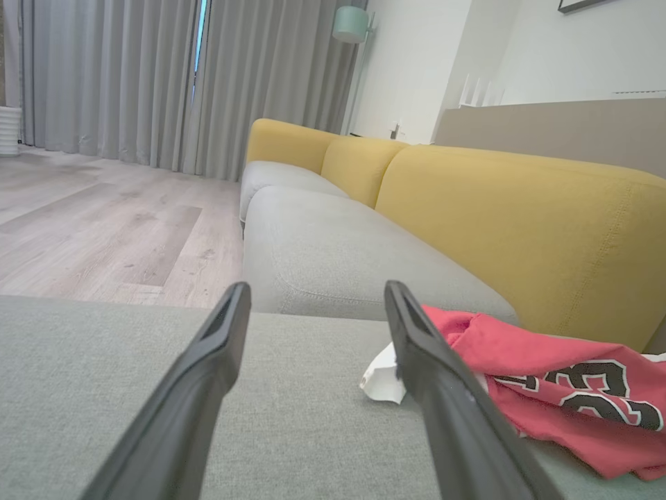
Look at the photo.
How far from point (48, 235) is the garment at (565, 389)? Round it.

1.7 meters

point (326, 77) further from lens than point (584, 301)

yes

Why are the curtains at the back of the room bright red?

The curtains aren't red; they're grey.

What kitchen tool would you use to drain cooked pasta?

A colander

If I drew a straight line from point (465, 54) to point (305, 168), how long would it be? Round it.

1.4 meters

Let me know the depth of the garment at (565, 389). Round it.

0.3 meters

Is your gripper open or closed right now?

It's open

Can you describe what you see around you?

I'm looking across a grey cushioned surface in a bright room, with a sofa that has grey seats and a yellow back stretching away from me. A piece of red fabric with dark, white-edged lettering lies to the right. Farther back there are a light wood floor, long grey curtains and a pale green lamp.

